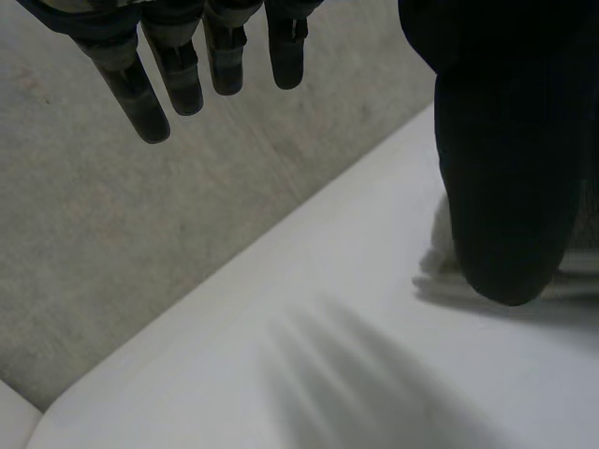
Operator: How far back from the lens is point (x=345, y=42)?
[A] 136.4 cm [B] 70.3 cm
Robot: [B]
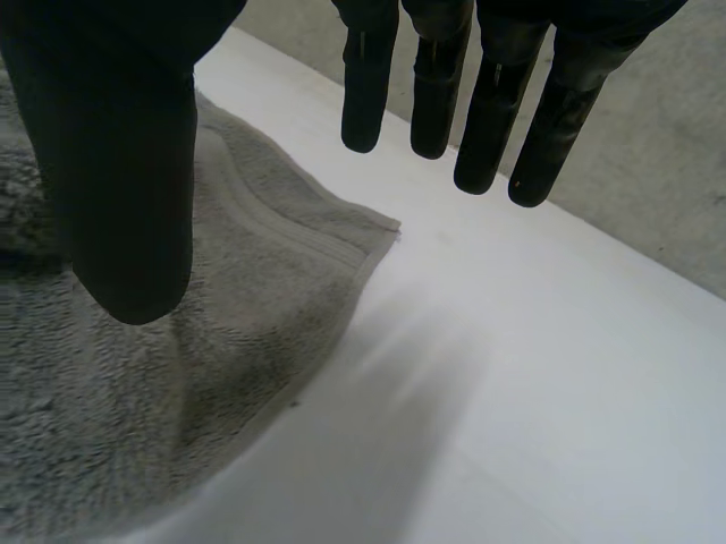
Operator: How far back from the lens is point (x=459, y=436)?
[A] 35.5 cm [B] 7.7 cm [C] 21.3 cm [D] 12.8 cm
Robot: [C]
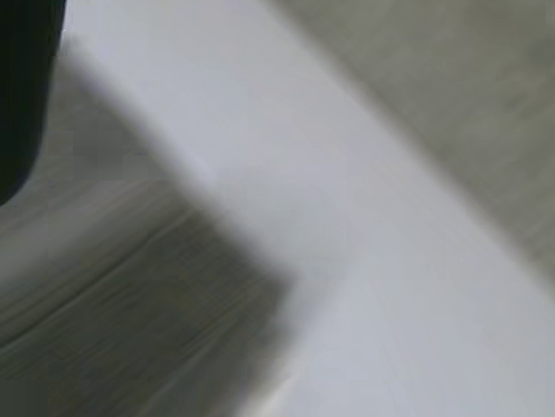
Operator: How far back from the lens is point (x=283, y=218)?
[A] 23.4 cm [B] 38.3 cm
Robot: [B]
